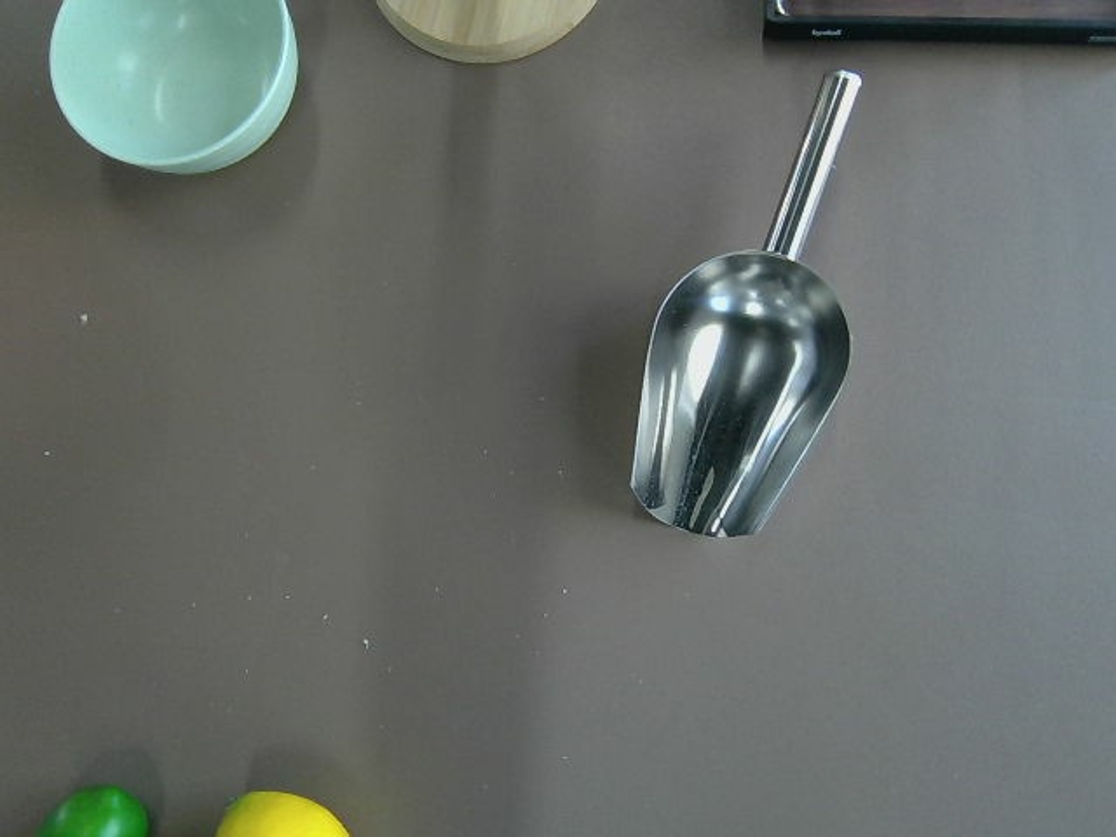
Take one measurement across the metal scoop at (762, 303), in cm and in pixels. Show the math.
Physical size ≈ 23.9 cm
Opposite edges: (697, 531), (828, 74)
Size in pixels = √((828 − 697)² + (531 − 74)²) = 475 px
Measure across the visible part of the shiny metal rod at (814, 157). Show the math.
Physical size ≈ 9.2 cm
Opposite edges: (781, 254), (846, 70)
Size in pixels = √((846 − 781)² + (254 − 70)²) = 195 px
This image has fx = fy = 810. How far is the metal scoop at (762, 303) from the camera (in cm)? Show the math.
Depth = focal length × physical size / size in pixels = 810 × 23.9 / 475 = 40.8 cm
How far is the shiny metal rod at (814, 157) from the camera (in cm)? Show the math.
Depth = focal length × physical size / size in pixels = 810 × 9.2 / 195 = 38.2 cm
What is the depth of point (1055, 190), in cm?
43.6
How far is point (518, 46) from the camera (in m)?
0.464
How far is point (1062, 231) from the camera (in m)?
0.434
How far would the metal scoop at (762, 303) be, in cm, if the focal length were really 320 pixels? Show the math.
Depth = focal length × physical size / size in pixels = 320 × 23.9 / 475 = 16.1 cm
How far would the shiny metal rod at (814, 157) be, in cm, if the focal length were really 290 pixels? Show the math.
Depth = focal length × physical size / size in pixels = 290 × 9.2 / 195 = 13.7 cm
